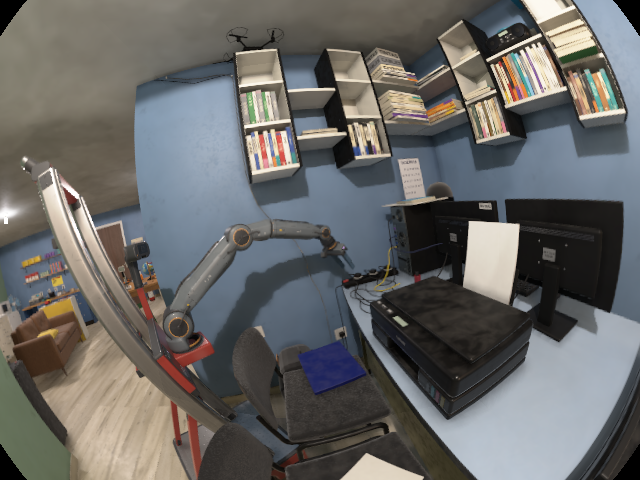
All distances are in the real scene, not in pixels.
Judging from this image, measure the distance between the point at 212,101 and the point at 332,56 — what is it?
0.816m

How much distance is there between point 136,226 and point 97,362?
3.638 metres

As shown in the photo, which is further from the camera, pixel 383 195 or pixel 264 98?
pixel 383 195

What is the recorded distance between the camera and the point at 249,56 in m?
0.975

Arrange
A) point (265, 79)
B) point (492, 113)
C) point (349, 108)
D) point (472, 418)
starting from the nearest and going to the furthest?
1. point (472, 418)
2. point (492, 113)
3. point (265, 79)
4. point (349, 108)

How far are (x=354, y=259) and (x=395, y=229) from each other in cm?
35.0

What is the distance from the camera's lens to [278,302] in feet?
4.477

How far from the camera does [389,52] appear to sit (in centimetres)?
117.6

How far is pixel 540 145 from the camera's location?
2.563ft

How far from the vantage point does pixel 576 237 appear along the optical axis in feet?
1.072

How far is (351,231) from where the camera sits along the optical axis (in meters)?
1.466

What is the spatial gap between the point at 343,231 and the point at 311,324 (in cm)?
64.6

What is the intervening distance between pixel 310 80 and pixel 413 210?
1102mm

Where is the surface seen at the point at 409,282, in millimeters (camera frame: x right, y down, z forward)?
(484, 230, 1158)

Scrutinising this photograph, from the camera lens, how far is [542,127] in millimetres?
725

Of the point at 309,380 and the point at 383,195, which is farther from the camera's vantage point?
the point at 383,195

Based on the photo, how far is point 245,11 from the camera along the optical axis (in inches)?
28.34

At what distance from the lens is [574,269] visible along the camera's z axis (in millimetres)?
339

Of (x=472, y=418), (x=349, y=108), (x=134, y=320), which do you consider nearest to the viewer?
(x=472, y=418)

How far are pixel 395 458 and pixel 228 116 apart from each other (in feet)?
5.875

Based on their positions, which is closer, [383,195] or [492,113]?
[492,113]

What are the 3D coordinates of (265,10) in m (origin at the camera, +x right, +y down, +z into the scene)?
(-0.291, -1.223, 0.751)

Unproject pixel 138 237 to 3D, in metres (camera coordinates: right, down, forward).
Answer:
(-4.438, -0.061, 4.358)
